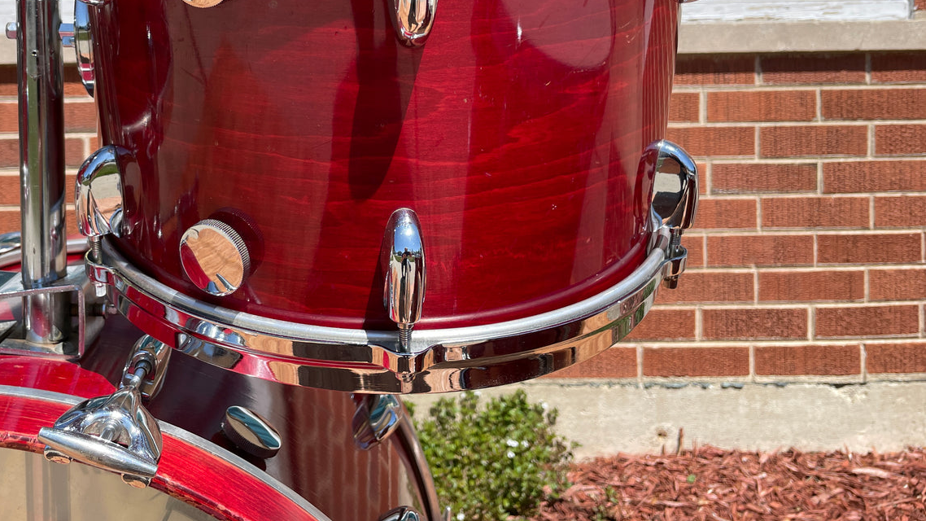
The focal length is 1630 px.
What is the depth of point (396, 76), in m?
1.518
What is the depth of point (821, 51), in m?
2.922
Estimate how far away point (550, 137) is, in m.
1.576
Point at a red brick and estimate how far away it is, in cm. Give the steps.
Pixel: (759, 251)
Endpoints: (706, 251), (814, 249)
Apparent size = √((814 - 706)² + (251 - 249)²) = 108 px
True size ≈ 19.8 cm
Depth = focal length · true size / apparent size = 1630 · 19.8 / 108 = 298.8 cm
